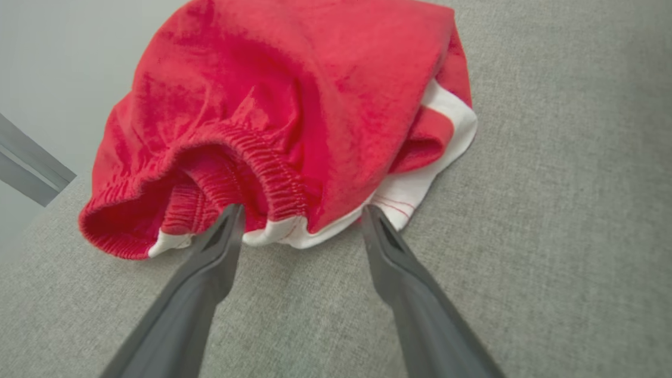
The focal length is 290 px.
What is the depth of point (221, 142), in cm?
10.8
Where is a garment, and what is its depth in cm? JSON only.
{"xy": [293, 114], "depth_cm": 12.0}
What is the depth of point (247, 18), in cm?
12.8
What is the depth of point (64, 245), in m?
0.203
